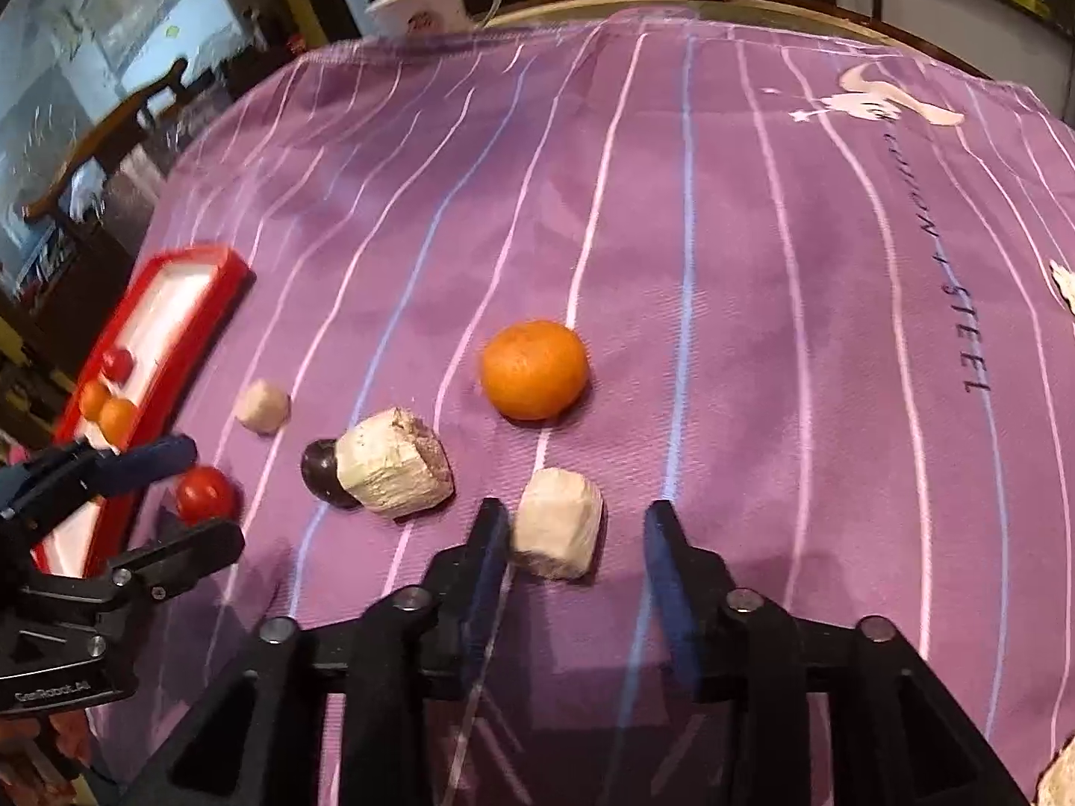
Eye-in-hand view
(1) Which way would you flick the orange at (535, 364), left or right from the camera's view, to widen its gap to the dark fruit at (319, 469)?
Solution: right
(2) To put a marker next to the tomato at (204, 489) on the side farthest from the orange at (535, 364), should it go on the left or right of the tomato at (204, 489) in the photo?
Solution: left
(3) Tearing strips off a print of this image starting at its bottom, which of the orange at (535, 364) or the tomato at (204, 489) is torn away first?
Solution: the tomato
